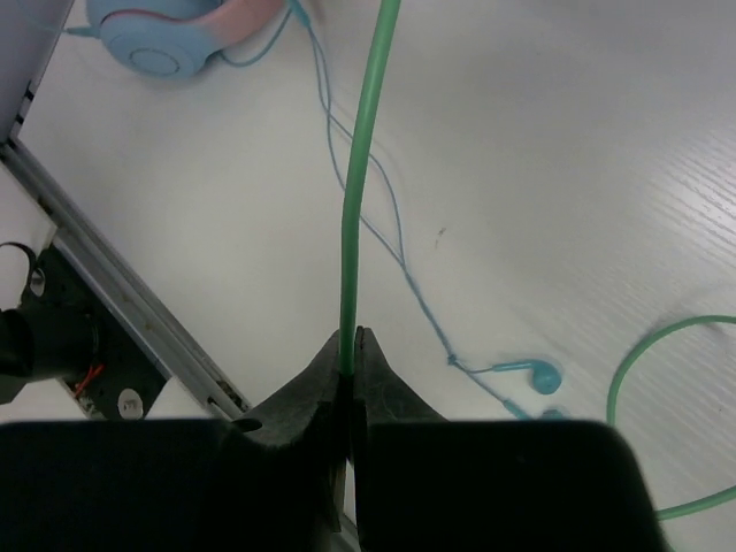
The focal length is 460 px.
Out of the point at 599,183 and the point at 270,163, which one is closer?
the point at 599,183

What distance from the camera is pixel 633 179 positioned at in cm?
23.8

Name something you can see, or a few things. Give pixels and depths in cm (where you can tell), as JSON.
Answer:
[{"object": "thin pale wire", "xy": [399, 220]}, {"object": "green cable", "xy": [366, 151]}, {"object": "metal rail", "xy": [128, 304], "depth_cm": 39.8}]

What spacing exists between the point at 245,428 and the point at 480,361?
0.725ft

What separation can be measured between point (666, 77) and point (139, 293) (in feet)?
1.334

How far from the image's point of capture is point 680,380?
23.0 centimetres

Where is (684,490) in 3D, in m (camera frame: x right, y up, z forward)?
(0.161, -0.108, 0.230)

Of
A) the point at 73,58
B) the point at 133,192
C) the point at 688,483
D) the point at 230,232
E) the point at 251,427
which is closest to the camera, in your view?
the point at 251,427

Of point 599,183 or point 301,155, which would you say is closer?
point 599,183

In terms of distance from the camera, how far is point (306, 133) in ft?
1.055

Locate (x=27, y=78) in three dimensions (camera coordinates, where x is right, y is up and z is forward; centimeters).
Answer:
(-36.4, 21.3, 47.6)

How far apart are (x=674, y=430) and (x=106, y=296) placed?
435 millimetres

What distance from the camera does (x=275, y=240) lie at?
334 mm

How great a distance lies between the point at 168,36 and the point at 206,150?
84 millimetres

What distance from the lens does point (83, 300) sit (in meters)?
0.412

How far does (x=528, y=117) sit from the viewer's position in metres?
0.260

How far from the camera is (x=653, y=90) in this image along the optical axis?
0.768 feet

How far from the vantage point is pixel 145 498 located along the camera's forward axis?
30 millimetres
